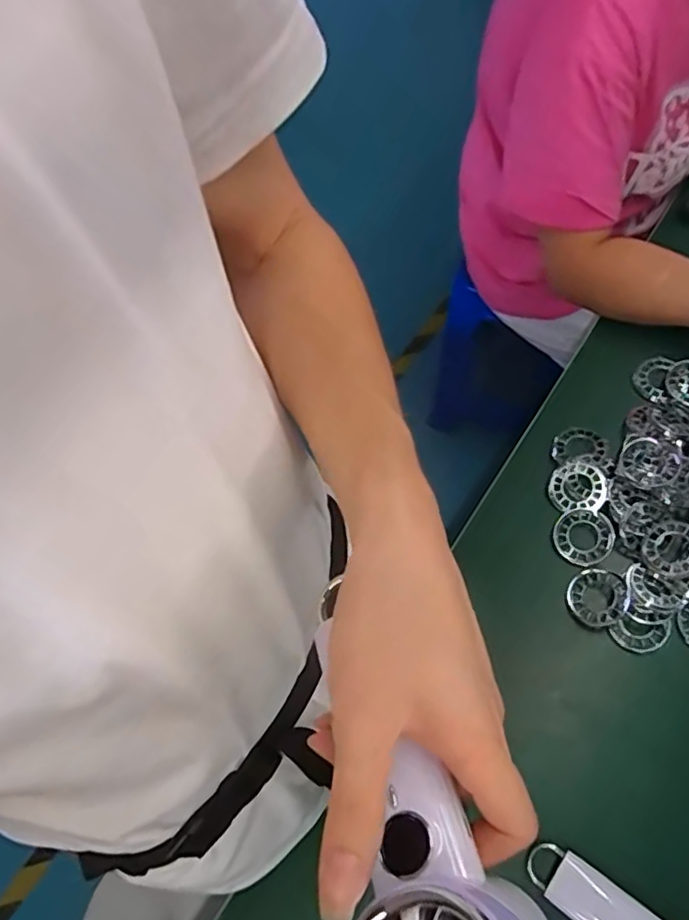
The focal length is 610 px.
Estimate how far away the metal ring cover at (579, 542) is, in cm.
62.8
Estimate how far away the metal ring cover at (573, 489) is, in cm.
64.4
